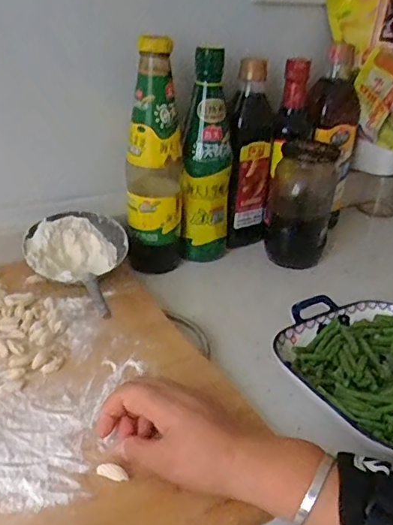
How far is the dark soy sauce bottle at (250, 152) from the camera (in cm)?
68.3
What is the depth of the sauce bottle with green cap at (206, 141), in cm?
64.3
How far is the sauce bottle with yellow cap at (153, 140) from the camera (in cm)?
60.7
